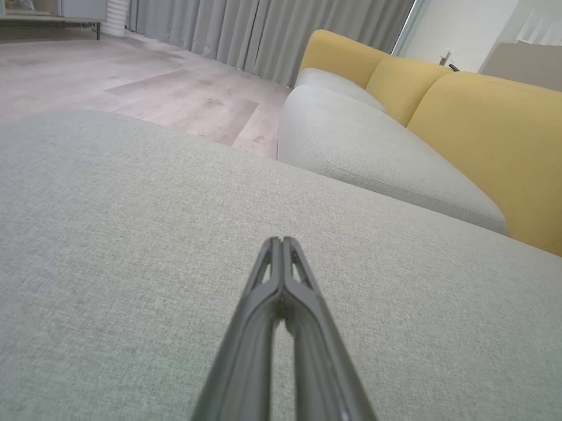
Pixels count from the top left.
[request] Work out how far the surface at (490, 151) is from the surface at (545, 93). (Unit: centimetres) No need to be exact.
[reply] roughly 22 centimetres
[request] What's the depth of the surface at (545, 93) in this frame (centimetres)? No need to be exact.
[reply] Approximately 84 centimetres.
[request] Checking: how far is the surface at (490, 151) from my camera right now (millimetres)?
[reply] About 919 millimetres from the camera.
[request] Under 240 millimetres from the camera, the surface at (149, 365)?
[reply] yes
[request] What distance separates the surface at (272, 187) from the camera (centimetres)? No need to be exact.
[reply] 33 centimetres or so.
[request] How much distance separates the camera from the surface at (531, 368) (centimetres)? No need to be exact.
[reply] About 21 centimetres.
